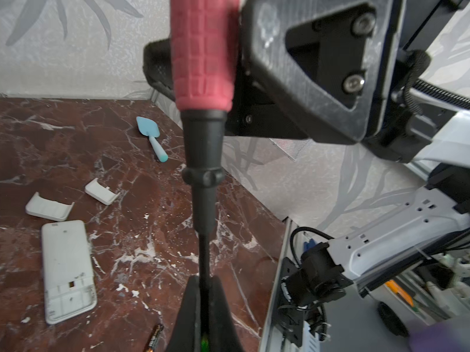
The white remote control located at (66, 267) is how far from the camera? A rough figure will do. ~27 centimetres
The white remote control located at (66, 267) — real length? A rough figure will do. ~13 centimetres
